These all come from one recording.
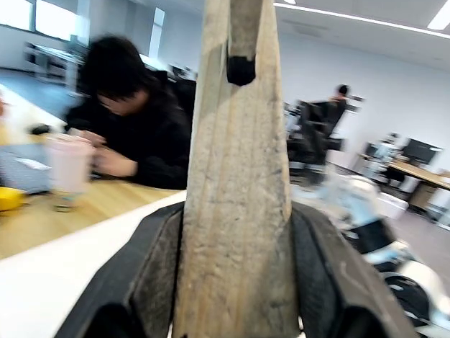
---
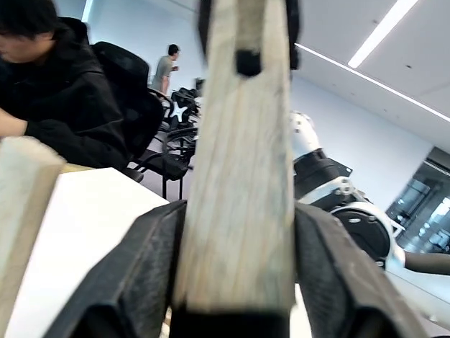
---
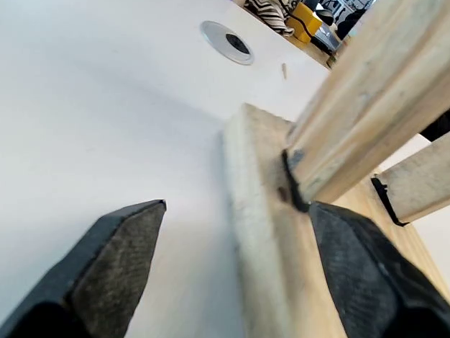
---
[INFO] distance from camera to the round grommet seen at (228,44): 11 inches
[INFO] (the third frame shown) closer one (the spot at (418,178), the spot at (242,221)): The spot at (242,221)
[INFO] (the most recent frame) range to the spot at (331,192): 4 inches
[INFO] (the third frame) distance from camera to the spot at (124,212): 3 inches
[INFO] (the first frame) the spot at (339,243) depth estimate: 2 inches
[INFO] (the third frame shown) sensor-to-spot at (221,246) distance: 5 inches
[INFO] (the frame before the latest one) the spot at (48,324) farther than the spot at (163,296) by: 8 inches
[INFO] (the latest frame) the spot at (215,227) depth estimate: 5 inches
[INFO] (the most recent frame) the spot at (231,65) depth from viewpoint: 10 inches
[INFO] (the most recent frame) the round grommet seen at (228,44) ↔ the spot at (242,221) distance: 10 inches
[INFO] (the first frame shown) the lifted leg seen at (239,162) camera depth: 3 inches
